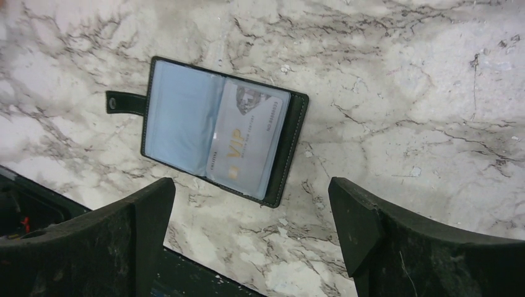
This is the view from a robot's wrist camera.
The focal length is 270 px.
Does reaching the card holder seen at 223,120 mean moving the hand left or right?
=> left
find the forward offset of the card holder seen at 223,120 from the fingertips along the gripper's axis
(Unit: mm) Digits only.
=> 91
